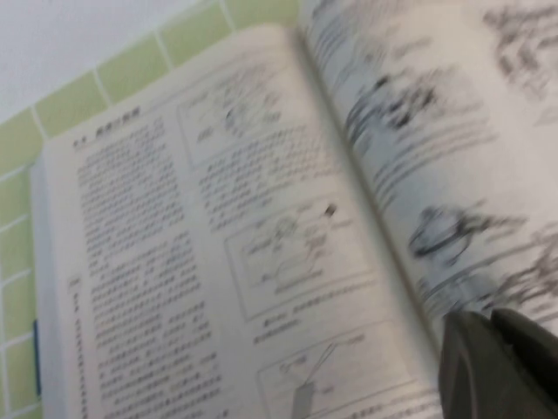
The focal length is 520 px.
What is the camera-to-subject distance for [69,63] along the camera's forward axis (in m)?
0.380

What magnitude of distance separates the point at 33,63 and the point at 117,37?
6.0 centimetres

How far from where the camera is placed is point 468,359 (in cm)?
9.0

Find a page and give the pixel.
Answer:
(261, 226)

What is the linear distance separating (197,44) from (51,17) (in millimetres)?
100

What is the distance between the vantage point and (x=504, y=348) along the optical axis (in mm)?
92

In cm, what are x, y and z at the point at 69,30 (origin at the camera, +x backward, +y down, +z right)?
(-36.2, -12.7, -14.1)

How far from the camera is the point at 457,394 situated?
0.327 feet

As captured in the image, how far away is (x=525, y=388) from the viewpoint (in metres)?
0.079

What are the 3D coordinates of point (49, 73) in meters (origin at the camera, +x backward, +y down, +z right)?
(-0.380, -0.103, -0.162)

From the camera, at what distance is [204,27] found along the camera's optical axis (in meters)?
0.345

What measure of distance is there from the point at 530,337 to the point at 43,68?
0.371 metres

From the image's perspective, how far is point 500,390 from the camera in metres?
0.079

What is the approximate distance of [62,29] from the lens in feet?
1.178
